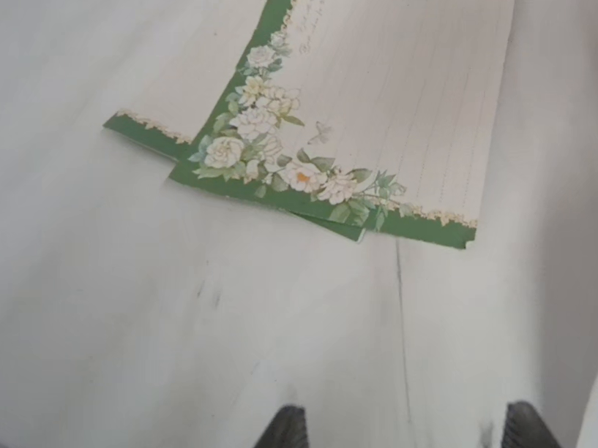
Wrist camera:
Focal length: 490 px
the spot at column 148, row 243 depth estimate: 21 cm
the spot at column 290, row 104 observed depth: 22 cm
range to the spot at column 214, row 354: 19 cm
